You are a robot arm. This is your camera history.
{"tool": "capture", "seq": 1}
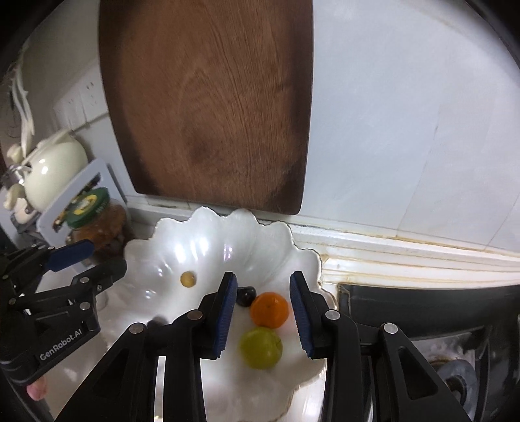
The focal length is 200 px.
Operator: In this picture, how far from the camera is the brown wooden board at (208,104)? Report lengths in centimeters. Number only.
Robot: 16.5
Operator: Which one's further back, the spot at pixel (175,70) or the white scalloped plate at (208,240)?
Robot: white scalloped plate at (208,240)
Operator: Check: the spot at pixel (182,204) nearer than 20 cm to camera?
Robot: No
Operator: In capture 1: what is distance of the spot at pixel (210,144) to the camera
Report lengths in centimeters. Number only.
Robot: 19.8
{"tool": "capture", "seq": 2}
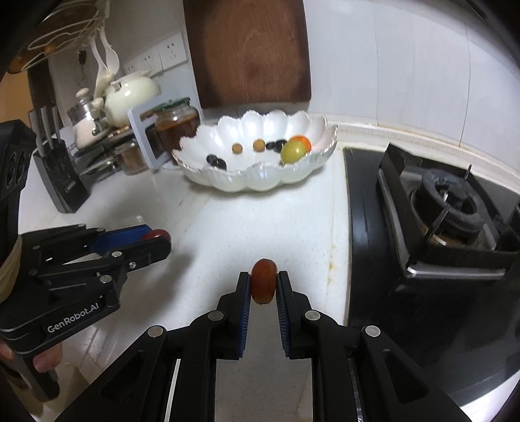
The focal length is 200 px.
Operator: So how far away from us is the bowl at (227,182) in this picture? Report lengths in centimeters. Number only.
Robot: 24.6
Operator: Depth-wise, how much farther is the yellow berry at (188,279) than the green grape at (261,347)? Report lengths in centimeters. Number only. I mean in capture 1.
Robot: 9.3
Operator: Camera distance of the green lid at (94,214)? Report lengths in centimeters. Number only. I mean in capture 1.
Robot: 18.9
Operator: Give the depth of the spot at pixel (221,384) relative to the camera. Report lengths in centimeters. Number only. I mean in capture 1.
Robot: 16.9
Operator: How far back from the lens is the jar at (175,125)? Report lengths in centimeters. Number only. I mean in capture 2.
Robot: 34.3
